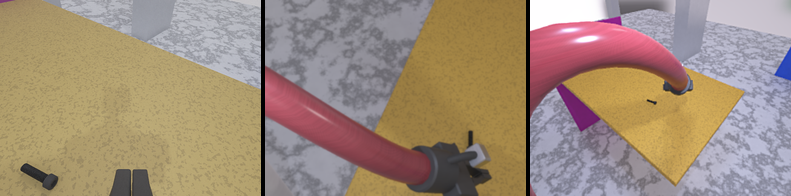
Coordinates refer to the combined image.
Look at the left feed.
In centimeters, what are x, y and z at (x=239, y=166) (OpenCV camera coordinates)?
(17.3, 10.9, 26.2)

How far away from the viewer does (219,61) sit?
6.044ft

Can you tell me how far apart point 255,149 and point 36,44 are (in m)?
0.593

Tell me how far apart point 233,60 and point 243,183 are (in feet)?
6.537

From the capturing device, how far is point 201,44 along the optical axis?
2107 mm

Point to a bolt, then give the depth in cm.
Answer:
[40, 176], 22.6 cm

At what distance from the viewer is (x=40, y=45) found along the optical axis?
0.491m

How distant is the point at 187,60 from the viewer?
1.547ft

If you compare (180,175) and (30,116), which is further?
(30,116)

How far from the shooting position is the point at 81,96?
1.164ft

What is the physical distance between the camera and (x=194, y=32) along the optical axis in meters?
2.346

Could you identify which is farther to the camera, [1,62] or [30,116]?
[1,62]

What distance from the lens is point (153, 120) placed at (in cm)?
31.8

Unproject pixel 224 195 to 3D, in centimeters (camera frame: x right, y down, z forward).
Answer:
(13.2, 13.7, 23.2)

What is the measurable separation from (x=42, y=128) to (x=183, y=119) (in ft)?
0.861

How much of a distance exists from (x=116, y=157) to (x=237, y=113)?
0.856ft

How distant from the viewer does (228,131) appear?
30.8 cm
